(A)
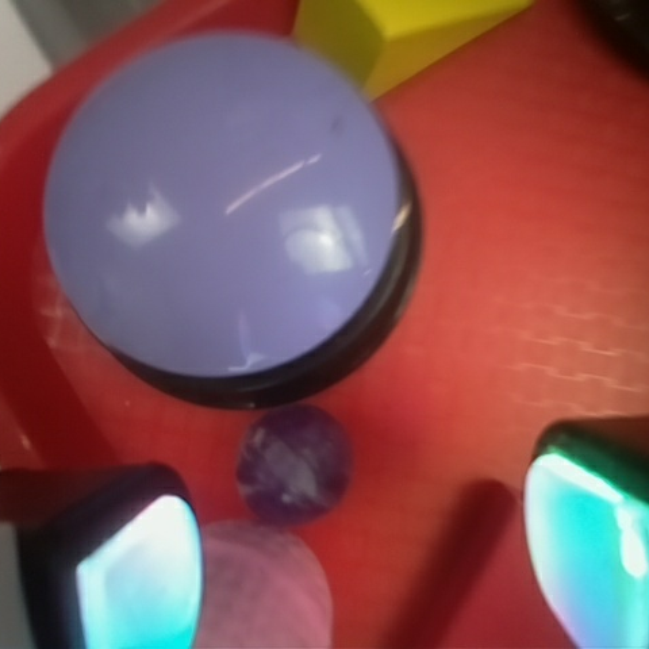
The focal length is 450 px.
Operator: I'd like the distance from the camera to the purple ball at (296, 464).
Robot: 3.4 inches
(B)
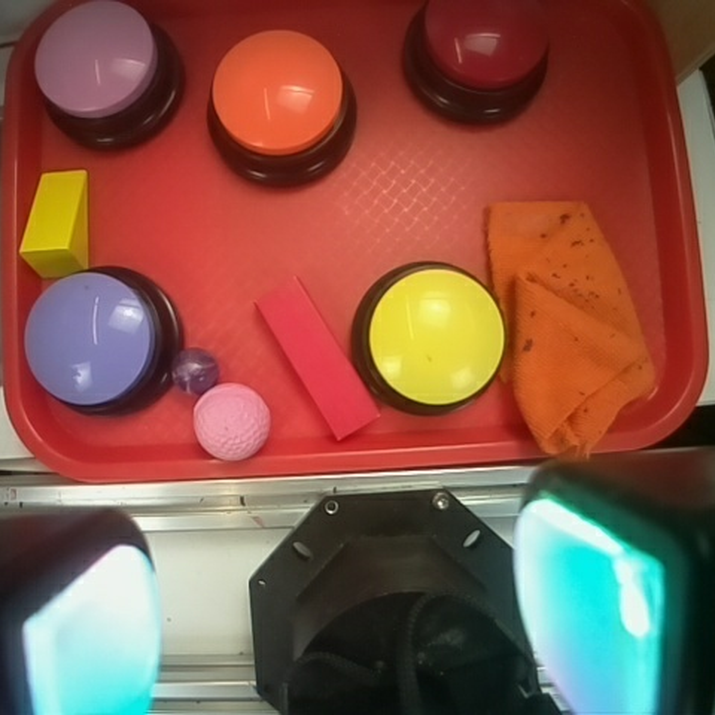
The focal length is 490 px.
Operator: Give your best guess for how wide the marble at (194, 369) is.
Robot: 1.0 inches
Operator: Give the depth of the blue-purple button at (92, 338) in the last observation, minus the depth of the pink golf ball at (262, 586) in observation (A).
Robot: 6.5 inches
